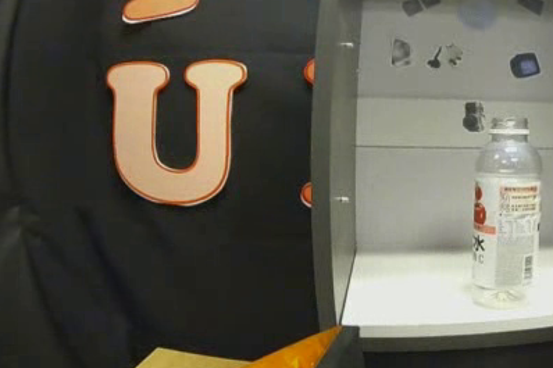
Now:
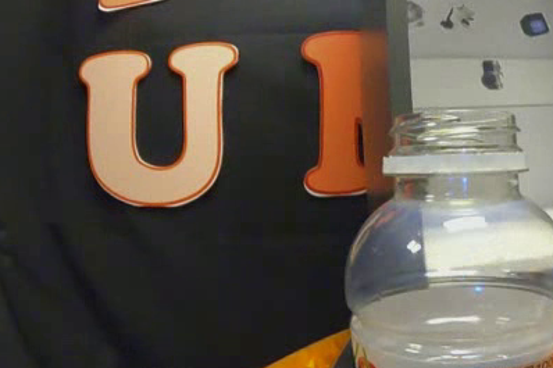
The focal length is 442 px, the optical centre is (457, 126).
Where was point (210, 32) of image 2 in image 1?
[223, 48]
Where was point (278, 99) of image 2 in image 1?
[282, 115]
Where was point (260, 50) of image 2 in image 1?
[268, 69]
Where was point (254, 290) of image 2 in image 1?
[253, 285]
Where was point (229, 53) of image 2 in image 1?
[238, 71]
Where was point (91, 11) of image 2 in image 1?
[116, 21]
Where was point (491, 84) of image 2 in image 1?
[471, 125]
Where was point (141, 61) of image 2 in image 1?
[160, 73]
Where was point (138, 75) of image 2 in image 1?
[157, 86]
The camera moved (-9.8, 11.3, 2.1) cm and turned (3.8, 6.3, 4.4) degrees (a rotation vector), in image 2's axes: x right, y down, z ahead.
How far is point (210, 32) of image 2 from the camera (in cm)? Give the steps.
Same point in image 1: (223, 48)
Lens distortion: too large to triangulate
Depth ≈ 71.0 cm
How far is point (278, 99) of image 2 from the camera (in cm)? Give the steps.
Same point in image 1: (282, 115)
Lens distortion: too large to triangulate
Depth ≈ 71.2 cm
